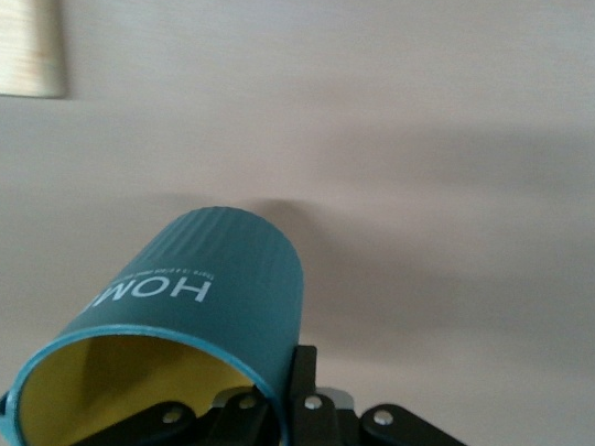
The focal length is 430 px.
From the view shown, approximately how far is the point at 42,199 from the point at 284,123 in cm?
15.4

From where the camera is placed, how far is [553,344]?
0.25 m

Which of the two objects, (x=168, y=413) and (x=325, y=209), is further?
(x=325, y=209)

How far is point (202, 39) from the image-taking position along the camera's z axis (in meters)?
0.22

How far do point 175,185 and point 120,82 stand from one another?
62mm

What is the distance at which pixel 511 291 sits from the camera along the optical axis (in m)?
0.24

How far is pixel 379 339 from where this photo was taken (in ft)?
0.86

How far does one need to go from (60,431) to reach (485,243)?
21.3 centimetres

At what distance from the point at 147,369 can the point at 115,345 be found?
0.02 m

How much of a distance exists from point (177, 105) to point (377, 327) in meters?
0.17

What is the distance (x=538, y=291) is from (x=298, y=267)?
0.15 m

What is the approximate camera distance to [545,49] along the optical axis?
0.20 m

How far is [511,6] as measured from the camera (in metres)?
0.20

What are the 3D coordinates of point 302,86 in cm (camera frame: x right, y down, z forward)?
(0.3, -7.1, 22.1)

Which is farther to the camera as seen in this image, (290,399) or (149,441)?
(290,399)

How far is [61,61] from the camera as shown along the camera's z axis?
23.3cm

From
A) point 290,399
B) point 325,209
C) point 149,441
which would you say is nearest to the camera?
point 149,441

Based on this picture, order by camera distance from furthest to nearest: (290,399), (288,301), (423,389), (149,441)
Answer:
1. (423,389)
2. (288,301)
3. (290,399)
4. (149,441)

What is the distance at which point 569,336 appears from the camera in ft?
0.81

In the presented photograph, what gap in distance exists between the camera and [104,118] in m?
0.24

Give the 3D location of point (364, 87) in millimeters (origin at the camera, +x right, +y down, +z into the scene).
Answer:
(35, -70, 218)

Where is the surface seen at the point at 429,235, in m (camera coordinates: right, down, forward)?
(0.075, 0.007, 0.238)
